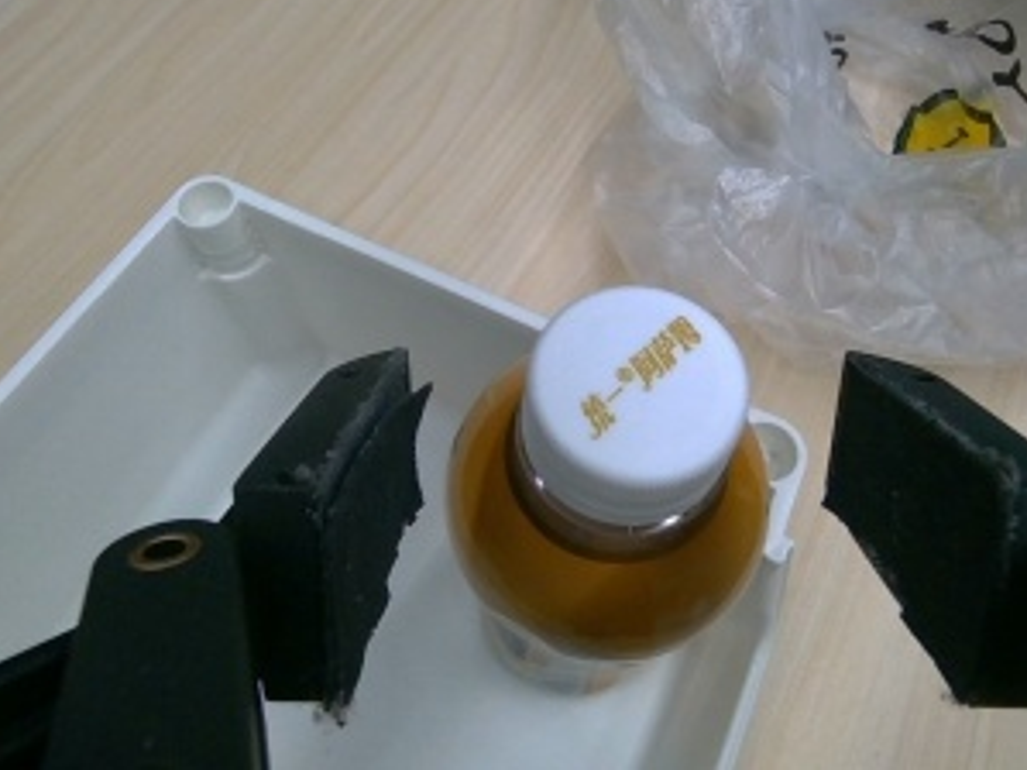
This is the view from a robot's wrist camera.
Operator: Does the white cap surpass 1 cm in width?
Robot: Yes
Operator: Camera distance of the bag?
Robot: 26.3 cm
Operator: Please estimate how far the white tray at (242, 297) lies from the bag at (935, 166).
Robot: 24.3 cm
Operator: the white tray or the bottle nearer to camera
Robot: The bottle
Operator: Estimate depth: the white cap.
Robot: 9.5 cm
